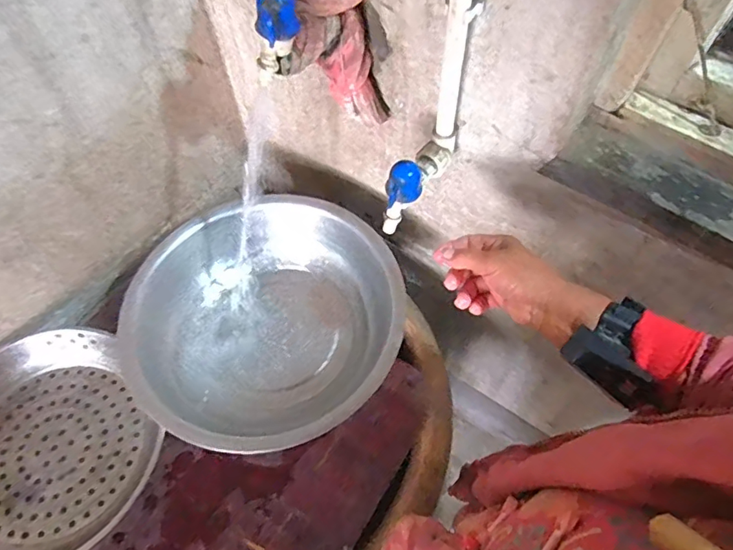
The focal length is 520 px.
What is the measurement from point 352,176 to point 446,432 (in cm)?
42.7

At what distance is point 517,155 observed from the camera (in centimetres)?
59.4

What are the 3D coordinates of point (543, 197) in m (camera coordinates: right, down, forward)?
(0.216, -0.095, 0.615)

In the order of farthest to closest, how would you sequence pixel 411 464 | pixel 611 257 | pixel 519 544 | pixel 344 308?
pixel 344 308 → pixel 411 464 → pixel 611 257 → pixel 519 544

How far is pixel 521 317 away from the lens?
1.586 feet

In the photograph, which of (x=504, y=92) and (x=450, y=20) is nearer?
(x=450, y=20)

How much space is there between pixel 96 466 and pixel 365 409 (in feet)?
1.204

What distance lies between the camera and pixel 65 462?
725 millimetres

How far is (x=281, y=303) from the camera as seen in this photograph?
2.693ft

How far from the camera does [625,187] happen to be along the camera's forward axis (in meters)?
0.534

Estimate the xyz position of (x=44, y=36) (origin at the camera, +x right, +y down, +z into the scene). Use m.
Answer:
(-0.353, -0.263, 0.595)

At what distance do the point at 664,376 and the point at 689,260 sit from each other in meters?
0.228

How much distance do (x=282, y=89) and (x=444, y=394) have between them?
20.67 inches

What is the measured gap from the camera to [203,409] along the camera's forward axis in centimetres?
72.7

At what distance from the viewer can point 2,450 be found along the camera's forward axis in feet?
2.403

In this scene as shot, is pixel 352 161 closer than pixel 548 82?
No

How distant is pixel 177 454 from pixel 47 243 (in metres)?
0.345

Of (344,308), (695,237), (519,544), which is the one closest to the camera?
(519,544)

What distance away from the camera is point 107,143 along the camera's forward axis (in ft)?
2.394

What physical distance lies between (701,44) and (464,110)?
0.799ft

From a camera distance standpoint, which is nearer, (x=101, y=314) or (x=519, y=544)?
(x=519, y=544)

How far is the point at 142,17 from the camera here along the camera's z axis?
26.51 inches

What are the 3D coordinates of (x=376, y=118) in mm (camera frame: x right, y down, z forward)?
(15, -202, 667)
